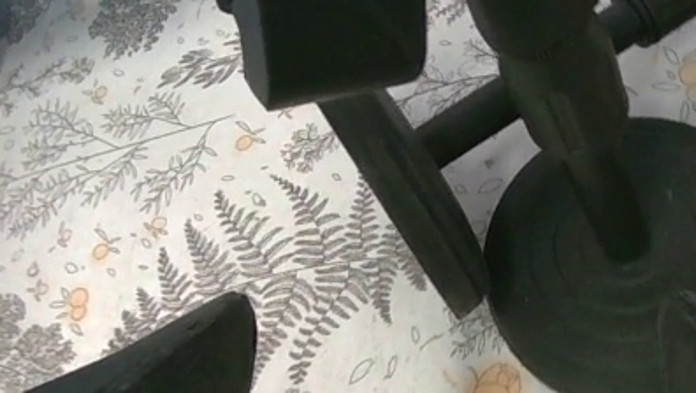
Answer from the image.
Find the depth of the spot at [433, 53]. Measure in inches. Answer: Approx. 13.6in.
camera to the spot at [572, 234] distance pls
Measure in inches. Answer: Approx. 10.3in.
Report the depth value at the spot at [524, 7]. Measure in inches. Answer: Approx. 5.9in.
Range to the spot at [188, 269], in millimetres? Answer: Approx. 359mm.
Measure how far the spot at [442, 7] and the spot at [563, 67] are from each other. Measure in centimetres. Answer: Approx. 19.9cm.
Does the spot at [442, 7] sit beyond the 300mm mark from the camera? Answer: Yep.
